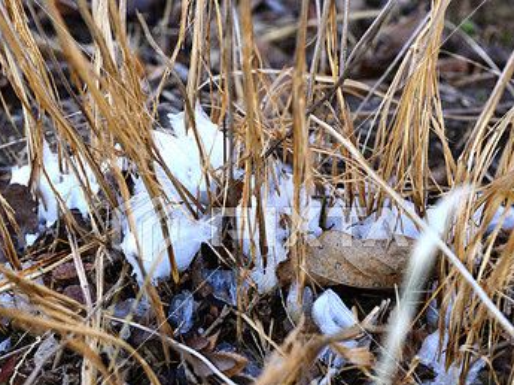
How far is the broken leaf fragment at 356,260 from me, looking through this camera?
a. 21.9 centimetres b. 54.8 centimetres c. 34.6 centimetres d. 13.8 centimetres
b. 54.8 centimetres
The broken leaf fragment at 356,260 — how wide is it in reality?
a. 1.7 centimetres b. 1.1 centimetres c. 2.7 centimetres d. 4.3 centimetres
c. 2.7 centimetres
